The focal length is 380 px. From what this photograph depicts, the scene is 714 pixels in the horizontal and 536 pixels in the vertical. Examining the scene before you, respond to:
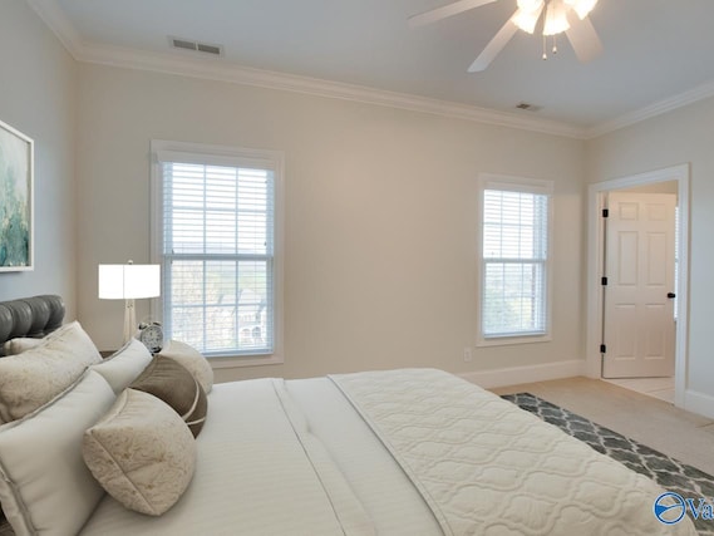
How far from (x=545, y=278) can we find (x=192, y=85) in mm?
3848

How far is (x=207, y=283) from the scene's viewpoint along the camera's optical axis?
306 cm

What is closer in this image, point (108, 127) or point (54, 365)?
point (54, 365)

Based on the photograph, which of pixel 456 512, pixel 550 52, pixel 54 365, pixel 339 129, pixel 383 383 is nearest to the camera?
pixel 456 512

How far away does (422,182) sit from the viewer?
3605 mm

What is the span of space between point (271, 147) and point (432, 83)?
4.83 feet

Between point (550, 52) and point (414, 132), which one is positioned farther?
point (414, 132)

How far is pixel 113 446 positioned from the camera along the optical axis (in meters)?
0.98

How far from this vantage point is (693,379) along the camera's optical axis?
323 cm

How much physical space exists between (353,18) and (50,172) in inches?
83.8

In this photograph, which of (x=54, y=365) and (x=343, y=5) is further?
(x=343, y=5)

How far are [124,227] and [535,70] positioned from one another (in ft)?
11.2

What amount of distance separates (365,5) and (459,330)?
2838 millimetres

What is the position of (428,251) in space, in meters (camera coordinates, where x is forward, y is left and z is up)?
(3.64, -0.70, 0.16)

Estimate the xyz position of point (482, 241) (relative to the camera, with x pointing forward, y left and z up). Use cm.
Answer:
(384, -130, 27)

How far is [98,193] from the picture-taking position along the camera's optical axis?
287 cm

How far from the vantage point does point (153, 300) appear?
296 cm

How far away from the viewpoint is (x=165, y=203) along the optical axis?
296 centimetres

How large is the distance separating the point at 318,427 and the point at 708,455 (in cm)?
278

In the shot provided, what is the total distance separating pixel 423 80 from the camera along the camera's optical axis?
125 inches

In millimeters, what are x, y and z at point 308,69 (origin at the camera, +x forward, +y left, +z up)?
(3046, 383, 1586)

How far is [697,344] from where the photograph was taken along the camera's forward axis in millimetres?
3217

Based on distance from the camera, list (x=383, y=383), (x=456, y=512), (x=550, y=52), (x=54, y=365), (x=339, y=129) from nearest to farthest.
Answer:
1. (x=456, y=512)
2. (x=54, y=365)
3. (x=383, y=383)
4. (x=550, y=52)
5. (x=339, y=129)
